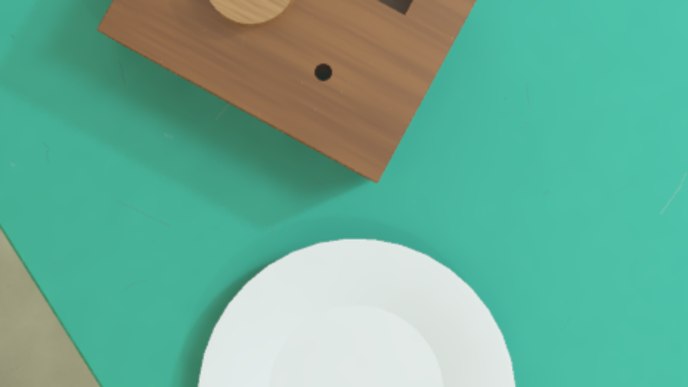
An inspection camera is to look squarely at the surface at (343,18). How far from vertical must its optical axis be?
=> Approximately 0 deg.
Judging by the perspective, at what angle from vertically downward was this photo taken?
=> Approximately 3 deg.
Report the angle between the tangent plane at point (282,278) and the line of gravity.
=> Approximately 75 deg.
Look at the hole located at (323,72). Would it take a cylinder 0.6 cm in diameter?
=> Yes.
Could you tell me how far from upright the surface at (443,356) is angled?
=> Approximately 66 deg.
